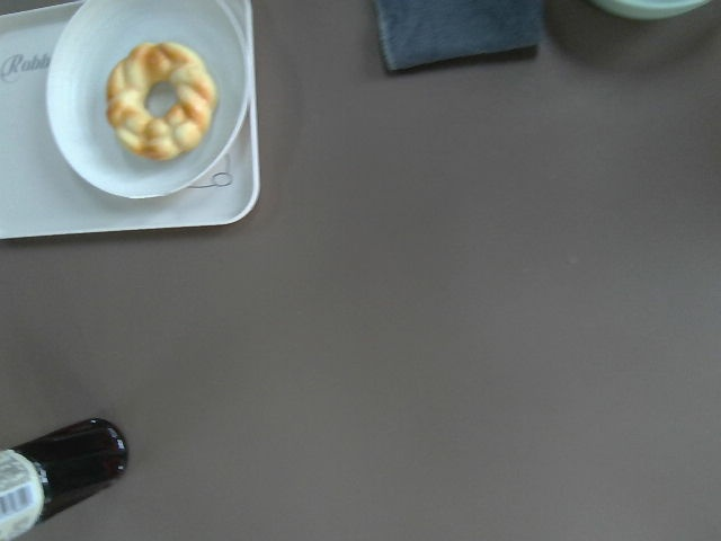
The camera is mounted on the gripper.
### Is the camera closer to pixel x=462, y=445 than to pixel x=12, y=41? Return a boolean.
True

### What's the camera's distance to pixel x=232, y=486, in cm?
46.1cm.

### Quick one: pixel x=195, y=299 nearer the lens than pixel x=571, y=125? Return a boolean.
False

### Depth to pixel x=219, y=118, please. Report lengths in cm.
46.0cm.

### distance from pixel x=195, y=299 to pixel x=192, y=259, in cm?
3.6cm.

### How far does the camera sit from pixel x=192, y=259, in cm?
47.5cm.

